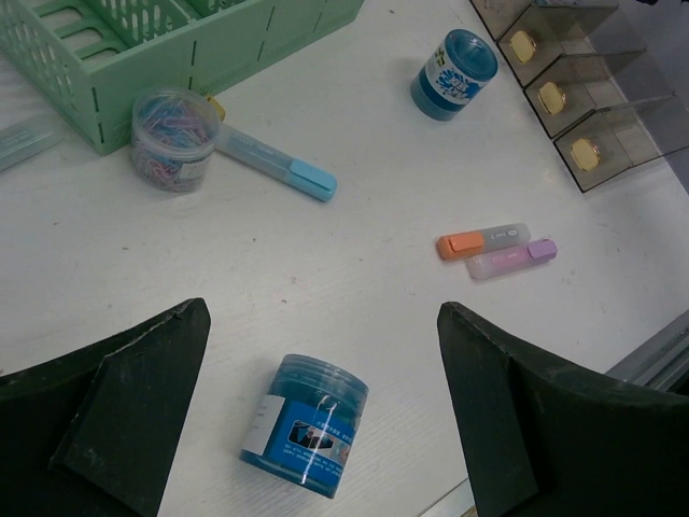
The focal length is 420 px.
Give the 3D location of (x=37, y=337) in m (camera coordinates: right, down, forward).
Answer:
(-0.189, 0.047, 0.263)

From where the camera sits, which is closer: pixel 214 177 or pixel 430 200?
pixel 214 177

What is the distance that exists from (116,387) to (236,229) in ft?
0.84

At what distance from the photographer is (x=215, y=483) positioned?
0.900 feet

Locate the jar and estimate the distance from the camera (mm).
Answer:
(307, 423), 249 mm

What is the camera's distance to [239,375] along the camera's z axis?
0.30m

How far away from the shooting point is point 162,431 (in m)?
0.11

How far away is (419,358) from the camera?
36.4 centimetres

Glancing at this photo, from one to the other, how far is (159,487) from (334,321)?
0.24 metres

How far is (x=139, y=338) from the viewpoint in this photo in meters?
0.10

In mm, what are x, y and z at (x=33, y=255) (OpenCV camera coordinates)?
(-201, -5, 278)

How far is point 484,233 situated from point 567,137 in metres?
0.22

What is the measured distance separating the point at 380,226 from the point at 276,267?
0.365 ft

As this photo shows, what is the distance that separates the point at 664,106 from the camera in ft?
2.03

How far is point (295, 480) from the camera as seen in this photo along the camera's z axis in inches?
9.51

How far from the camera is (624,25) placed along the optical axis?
2.139ft

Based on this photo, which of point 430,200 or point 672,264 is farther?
point 672,264
